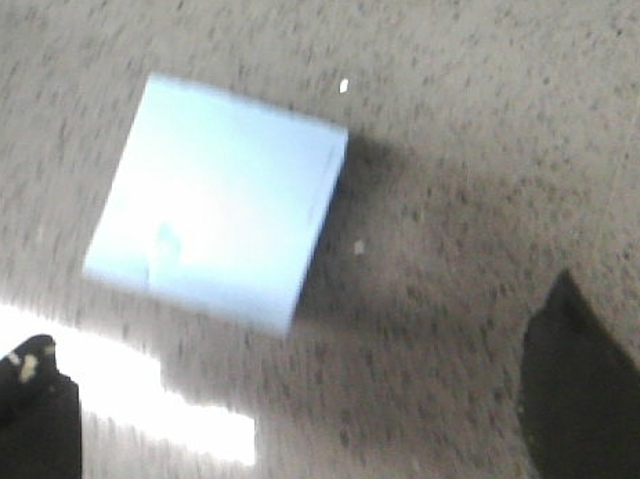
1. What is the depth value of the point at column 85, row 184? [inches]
9.5
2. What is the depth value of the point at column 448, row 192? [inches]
9.8
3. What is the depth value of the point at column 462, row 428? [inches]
9.6
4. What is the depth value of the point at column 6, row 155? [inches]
9.4
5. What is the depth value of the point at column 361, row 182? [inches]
9.8
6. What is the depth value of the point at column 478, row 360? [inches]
9.7
